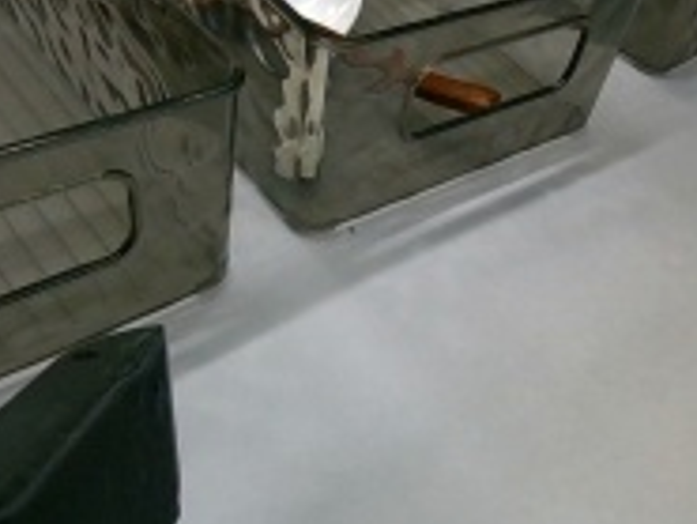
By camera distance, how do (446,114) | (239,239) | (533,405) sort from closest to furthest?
(533,405)
(239,239)
(446,114)

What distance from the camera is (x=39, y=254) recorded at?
0.858ft

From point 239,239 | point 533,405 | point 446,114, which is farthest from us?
point 446,114

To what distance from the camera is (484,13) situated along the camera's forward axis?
253mm

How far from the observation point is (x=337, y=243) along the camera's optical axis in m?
0.29

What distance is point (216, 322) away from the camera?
25.6 cm

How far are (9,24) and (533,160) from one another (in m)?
0.21

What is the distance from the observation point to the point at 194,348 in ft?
0.81

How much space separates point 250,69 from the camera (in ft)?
0.87

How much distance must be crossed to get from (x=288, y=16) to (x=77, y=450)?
7.23 inches

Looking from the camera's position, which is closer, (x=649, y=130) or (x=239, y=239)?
(x=239, y=239)

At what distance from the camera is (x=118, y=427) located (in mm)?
83

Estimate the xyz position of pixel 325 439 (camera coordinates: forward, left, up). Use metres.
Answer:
(0.232, 0.006, -0.051)

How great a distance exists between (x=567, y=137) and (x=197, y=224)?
18.0cm

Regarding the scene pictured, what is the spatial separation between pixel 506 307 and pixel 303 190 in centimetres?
7.9

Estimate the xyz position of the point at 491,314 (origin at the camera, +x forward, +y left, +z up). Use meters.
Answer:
(0.273, -0.049, -0.018)

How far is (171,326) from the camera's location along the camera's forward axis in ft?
0.83

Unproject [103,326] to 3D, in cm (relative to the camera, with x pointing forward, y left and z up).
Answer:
(24.2, 7.0, -1.9)

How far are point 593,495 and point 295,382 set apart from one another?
9.4 cm

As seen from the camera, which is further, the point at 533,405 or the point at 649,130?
the point at 649,130

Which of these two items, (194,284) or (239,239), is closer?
(194,284)

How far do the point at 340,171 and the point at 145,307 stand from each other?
7.5cm

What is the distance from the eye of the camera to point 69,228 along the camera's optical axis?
0.27 meters
